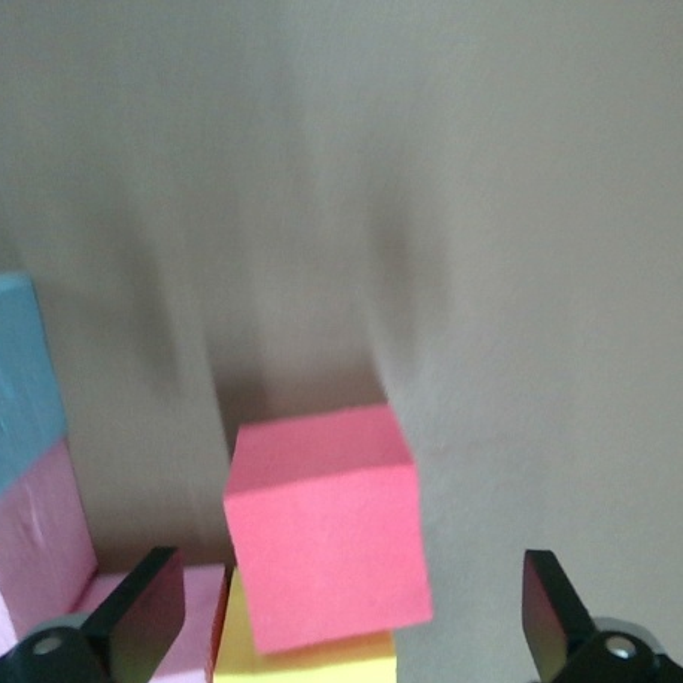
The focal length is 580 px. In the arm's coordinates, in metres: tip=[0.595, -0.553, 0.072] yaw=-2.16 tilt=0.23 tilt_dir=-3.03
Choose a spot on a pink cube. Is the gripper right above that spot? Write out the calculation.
Pink cube: at (322, 515)
Spot straight below the gripper: (350, 562)
Gap right in the picture ~ -0.008 m
Gap up in the picture ~ 0.017 m
Picture right, in the arm's axes = (cos(yaw), sin(yaw)) = (cos(-2.16), sin(-2.16)) = (-0.556, -0.831)
Picture up, in the arm's axes = (-sin(yaw), cos(yaw)) = (0.831, -0.556)
Move = gap right * picture right + gap up * picture up = -0.008 * (-0.556, -0.831) + 0.017 * (0.831, -0.556) = (0.019, -0.003) m
New position = tip + move = (0.595, -0.553) + (0.019, -0.003) = (0.614, -0.556) m
Distance to move = sqrt(0.019**2 + (-0.003)**2) = 0.019 m
Lined up (within 0.02 m)? 0.019 < 0.02, so yes
